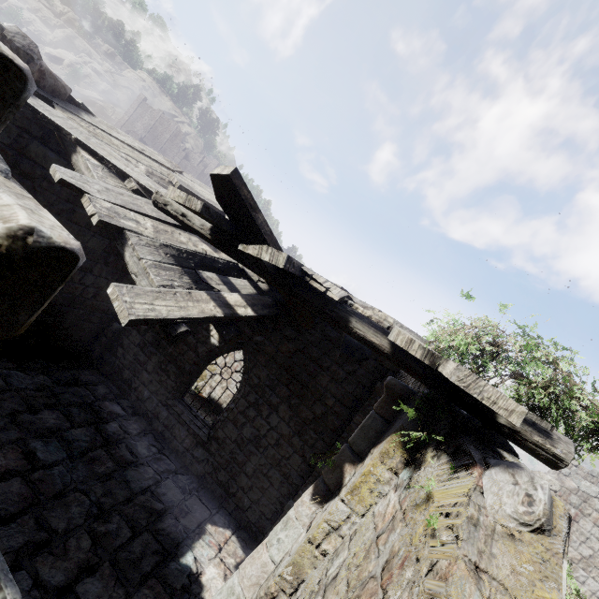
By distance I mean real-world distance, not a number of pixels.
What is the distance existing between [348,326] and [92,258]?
28.8 feet

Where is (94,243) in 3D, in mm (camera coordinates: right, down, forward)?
(-5938, -1610, 8656)

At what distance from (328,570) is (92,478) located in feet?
21.7

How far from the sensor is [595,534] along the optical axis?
43.0ft

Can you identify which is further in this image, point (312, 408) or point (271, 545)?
point (312, 408)

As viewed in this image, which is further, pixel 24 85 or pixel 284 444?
pixel 284 444

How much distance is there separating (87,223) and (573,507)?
2205 cm

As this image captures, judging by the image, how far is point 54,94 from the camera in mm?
5938

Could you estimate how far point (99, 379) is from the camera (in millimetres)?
10648

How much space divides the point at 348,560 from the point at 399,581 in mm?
1138

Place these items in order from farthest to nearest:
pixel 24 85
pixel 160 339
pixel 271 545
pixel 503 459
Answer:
1. pixel 160 339
2. pixel 271 545
3. pixel 503 459
4. pixel 24 85

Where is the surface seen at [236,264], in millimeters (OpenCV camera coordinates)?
(-1537, -854, 7285)

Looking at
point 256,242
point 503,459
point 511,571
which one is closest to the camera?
point 511,571

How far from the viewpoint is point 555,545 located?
7.07ft

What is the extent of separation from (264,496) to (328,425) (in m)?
2.96

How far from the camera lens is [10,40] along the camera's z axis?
5.09 metres

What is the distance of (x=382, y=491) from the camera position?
3949 millimetres

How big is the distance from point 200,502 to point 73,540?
11.8ft

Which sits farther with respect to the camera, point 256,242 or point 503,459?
point 256,242

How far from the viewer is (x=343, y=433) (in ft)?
28.6

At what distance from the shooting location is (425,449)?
3586 mm

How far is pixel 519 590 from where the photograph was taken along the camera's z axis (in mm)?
2053

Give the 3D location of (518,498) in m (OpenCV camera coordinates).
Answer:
(1.68, 1.53, 2.31)
